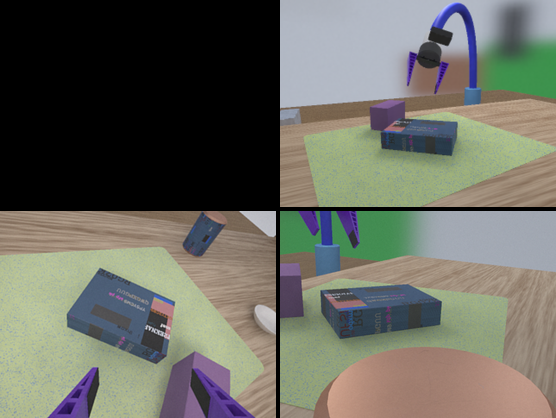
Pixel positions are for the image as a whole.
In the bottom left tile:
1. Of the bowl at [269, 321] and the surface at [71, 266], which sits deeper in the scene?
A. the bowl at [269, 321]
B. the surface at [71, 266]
A
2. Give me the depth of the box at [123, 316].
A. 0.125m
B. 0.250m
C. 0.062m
B
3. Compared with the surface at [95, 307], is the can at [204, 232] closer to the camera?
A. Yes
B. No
B
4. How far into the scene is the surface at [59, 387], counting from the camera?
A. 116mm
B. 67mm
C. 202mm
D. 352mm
C
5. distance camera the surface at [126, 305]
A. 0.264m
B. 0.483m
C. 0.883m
A
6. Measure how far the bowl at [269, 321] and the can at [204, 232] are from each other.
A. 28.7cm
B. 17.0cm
A
